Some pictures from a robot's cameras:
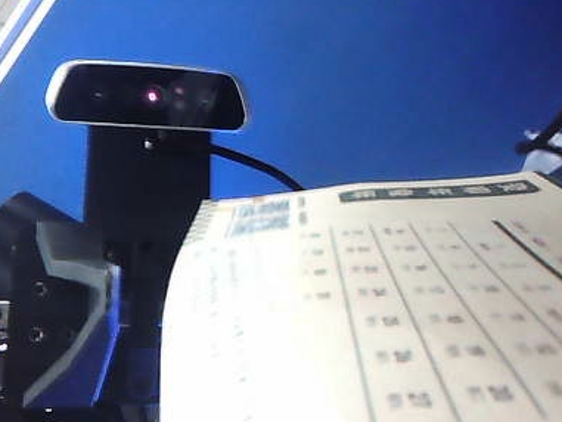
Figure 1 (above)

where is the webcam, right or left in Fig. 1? left
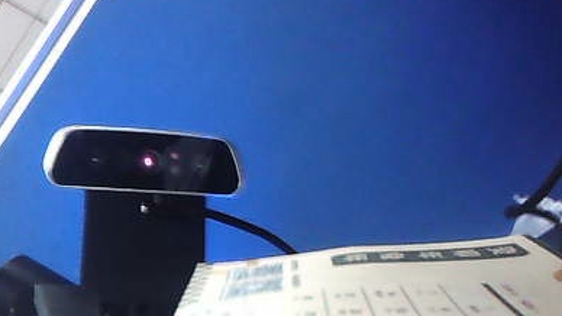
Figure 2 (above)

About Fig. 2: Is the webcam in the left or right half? left
